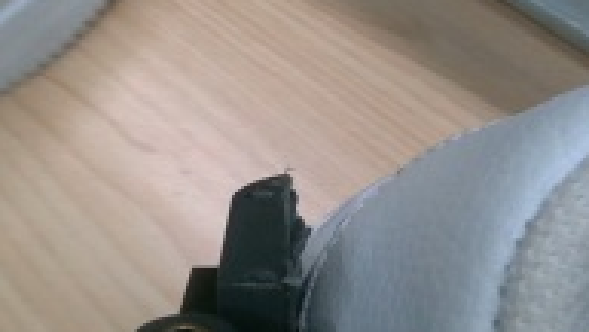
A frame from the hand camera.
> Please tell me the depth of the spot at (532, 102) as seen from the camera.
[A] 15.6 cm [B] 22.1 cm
B
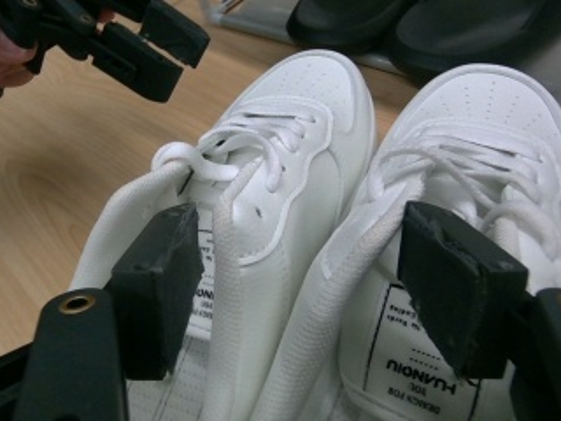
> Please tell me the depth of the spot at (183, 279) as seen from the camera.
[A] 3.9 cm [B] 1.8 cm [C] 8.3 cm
C
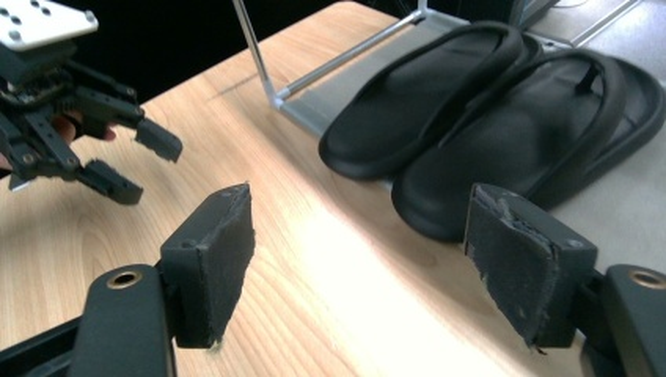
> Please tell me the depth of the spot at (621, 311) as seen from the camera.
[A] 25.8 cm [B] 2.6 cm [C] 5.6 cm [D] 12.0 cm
C
